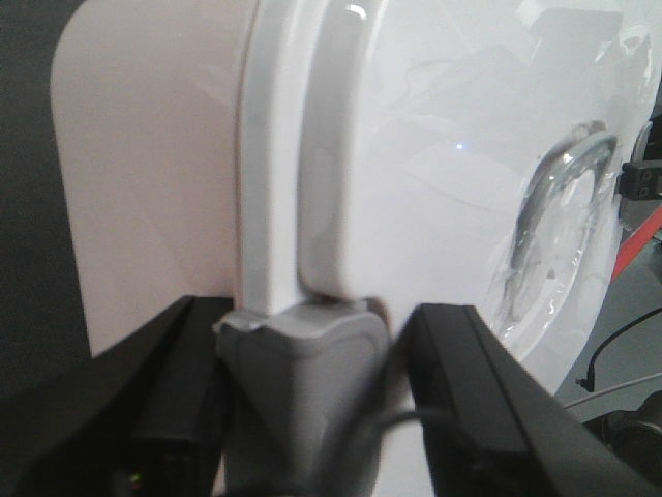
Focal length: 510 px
The actual distance between the glossy lid at (434, 135) and the grey latch at (305, 383) is close to 2.3 inches.
The depth at the grey latch at (305, 383) is 3.4 inches.
Checking the glossy lid at (434, 135) against pixel (554, 301), the farther from the camera turns out to be pixel (554, 301).
The camera is separated from pixel (70, 125) by 4.6 inches.
From the camera's viewpoint, the farther of pixel (446, 178) and pixel (354, 29) is pixel (446, 178).
Pixel (430, 165) lies at a distance from pixel (654, 436) of about 18.8 inches.
